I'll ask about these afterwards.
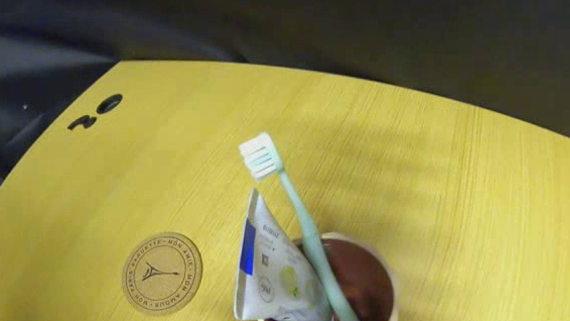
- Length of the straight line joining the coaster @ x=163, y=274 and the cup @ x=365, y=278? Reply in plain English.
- Roughly 198 mm in a straight line.
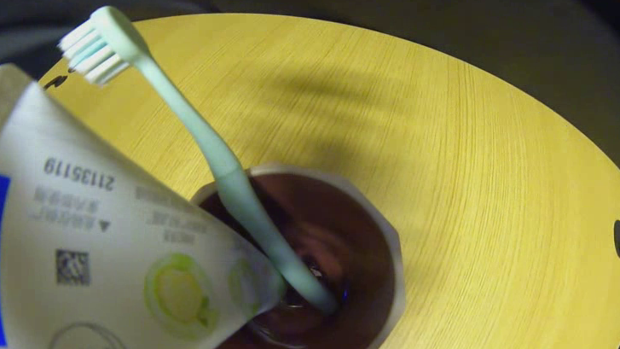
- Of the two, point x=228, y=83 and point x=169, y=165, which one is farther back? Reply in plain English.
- Point x=228, y=83 is the farther one.
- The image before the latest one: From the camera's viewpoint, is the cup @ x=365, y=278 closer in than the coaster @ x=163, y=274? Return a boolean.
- true
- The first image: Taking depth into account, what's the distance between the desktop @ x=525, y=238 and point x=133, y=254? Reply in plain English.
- Somewhere around 383 mm.
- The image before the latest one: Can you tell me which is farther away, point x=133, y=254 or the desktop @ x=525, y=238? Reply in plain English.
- It would be point x=133, y=254.
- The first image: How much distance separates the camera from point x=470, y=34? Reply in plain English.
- I'd say 266 mm.
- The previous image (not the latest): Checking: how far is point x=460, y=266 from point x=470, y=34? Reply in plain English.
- ~252 mm
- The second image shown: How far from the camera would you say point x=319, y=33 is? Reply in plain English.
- I'd say 286 mm.
